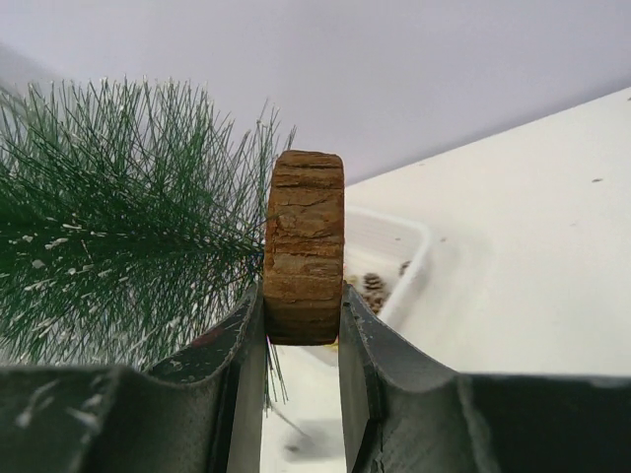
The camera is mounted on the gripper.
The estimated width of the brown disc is 2.5cm.
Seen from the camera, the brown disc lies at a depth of 12.3cm.
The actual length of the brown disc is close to 6.7cm.
